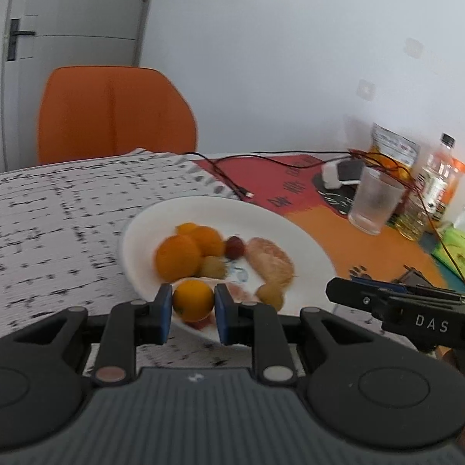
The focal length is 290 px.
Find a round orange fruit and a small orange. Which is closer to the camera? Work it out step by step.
Round orange fruit: at (207, 237), depth ≈ 27.0 cm
Small orange: at (194, 298), depth ≈ 13.0 cm
Comparison: 13.0 < 27.0
Closer: small orange
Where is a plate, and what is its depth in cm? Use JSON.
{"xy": [245, 220], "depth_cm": 33.5}
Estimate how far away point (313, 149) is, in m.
0.835
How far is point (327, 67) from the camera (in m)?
0.713
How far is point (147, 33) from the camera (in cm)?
141.6
